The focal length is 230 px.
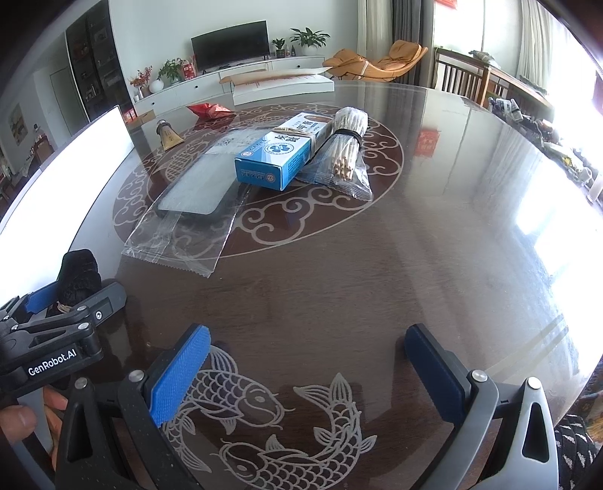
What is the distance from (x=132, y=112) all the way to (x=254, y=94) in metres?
2.955

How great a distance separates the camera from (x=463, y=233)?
15.1 centimetres

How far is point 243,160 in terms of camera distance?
0.158m

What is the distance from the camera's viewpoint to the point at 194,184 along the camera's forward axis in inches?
7.33

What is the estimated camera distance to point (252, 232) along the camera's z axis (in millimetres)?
162

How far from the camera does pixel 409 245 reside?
0.147 meters

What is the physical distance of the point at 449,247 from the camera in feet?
0.471

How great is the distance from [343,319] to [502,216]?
188 mm

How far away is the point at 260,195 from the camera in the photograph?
0.186 metres

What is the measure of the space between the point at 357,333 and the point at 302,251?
2.45 inches

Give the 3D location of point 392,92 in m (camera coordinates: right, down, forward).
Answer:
(0.194, -0.370, 0.393)

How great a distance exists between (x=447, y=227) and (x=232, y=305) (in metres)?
0.164

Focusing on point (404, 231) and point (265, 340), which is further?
point (404, 231)

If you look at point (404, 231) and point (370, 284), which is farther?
point (404, 231)

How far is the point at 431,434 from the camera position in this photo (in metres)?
0.078

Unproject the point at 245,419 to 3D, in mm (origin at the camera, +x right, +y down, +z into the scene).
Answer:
(-29, 79, 92)

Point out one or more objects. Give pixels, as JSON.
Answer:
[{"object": "clear packet", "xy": [189, 211]}]
